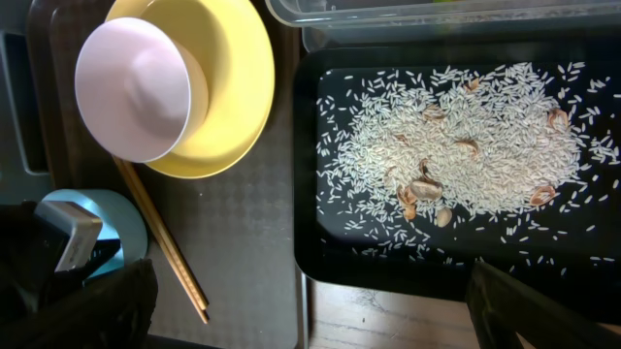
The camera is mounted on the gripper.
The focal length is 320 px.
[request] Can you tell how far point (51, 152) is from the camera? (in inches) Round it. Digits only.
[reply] 14
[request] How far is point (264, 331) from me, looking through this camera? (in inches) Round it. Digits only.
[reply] 13
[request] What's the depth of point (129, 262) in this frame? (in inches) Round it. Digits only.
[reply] 12
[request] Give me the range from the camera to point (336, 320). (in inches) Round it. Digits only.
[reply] 12
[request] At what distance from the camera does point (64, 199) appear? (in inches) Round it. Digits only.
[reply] 12
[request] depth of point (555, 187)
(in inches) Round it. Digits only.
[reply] 9
